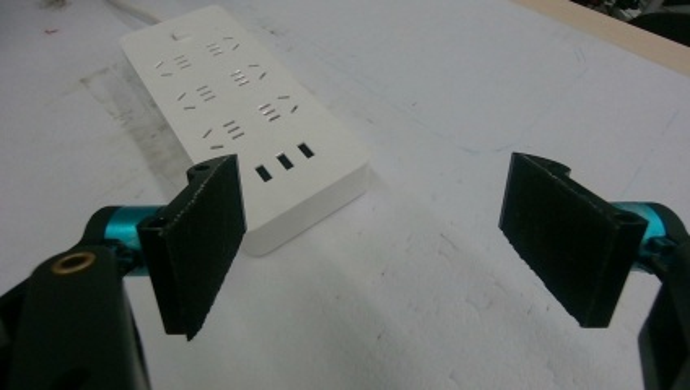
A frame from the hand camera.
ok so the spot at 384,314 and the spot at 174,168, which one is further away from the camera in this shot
the spot at 174,168
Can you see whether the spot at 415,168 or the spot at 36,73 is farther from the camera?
the spot at 36,73
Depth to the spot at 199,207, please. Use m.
around 0.085 m
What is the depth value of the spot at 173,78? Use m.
around 0.244 m
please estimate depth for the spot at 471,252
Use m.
around 0.199 m
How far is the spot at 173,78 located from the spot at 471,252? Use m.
around 0.226 m
